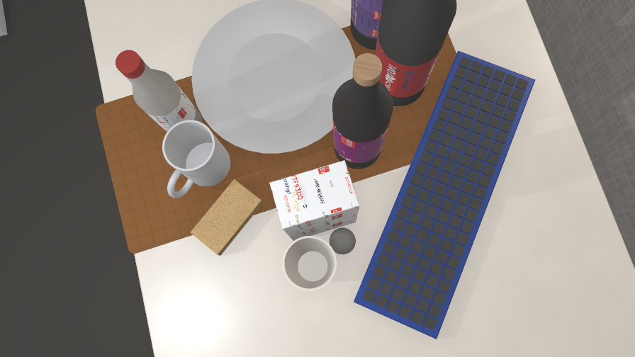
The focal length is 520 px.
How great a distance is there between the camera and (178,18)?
89.5 cm

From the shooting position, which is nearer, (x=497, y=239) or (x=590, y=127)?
(x=497, y=239)

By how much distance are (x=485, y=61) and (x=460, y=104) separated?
8.5 centimetres

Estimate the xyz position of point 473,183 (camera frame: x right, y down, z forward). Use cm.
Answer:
(23.9, 0.7, 79.9)

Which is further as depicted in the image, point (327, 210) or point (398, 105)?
point (398, 105)

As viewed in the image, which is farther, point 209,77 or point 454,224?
point 209,77

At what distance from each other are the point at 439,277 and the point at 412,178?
15.3cm

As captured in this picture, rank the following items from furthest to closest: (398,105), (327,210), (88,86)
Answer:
(88,86)
(398,105)
(327,210)

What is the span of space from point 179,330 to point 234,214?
0.631 ft

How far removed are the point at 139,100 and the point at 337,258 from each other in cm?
36.5

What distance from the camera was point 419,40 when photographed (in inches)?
24.48

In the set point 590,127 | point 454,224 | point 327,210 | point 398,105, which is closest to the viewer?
point 327,210

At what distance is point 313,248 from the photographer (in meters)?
0.78

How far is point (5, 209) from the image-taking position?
5.493ft

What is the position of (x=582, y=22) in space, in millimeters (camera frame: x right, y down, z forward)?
(450, -266, 890)

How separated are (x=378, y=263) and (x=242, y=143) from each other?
0.28 metres

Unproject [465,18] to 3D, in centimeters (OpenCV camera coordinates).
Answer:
(24.8, -26.8, 87.3)

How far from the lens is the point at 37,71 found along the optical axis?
1.77 meters

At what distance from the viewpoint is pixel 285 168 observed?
831 millimetres

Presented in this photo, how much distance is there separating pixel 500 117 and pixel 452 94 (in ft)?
0.27

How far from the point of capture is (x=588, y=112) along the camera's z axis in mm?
946

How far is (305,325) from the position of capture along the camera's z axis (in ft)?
2.56

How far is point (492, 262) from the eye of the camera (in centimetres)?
78.8
